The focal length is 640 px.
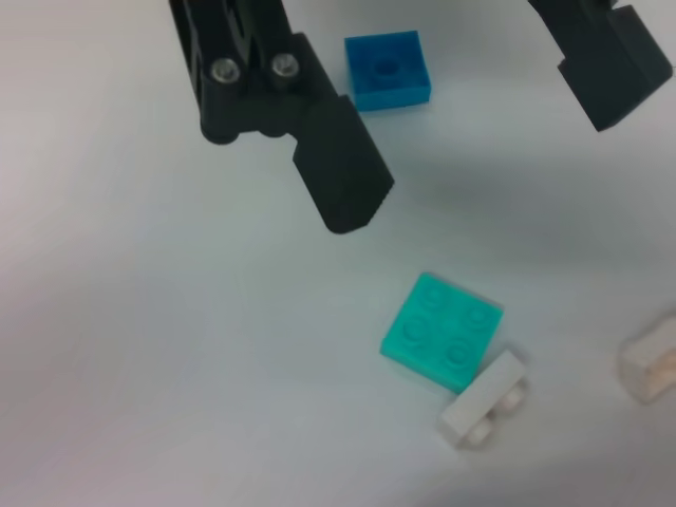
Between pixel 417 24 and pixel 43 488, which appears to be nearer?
pixel 43 488

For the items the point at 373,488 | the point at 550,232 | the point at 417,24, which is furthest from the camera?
the point at 417,24

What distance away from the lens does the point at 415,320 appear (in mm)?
215

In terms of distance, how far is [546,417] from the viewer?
0.688ft

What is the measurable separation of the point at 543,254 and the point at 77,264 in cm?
17.1

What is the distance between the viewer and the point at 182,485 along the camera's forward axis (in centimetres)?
20.1

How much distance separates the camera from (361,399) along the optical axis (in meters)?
0.213

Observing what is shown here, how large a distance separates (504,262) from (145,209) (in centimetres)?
13.7

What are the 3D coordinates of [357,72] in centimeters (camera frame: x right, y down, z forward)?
(0.5, -7.5, 26.0)

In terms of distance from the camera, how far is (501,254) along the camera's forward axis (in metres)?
0.237

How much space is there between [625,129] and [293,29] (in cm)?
14.9

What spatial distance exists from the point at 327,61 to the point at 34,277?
14.8cm

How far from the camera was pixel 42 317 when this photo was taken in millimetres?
227

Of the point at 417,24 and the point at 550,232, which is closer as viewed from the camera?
the point at 550,232

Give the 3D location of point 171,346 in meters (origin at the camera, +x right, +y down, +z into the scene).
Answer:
(-0.060, 0.031, 0.222)

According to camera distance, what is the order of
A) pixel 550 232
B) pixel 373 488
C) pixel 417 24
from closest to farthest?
pixel 373 488 → pixel 550 232 → pixel 417 24

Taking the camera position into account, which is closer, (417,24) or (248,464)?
(248,464)

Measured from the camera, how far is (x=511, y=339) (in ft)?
0.729

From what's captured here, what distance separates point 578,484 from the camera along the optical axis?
20.0cm

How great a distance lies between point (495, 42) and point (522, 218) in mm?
90

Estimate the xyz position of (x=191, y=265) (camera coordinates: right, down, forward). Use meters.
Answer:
(-0.056, 0.003, 0.236)

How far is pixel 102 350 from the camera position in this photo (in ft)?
0.726

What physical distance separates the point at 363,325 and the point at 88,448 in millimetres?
98
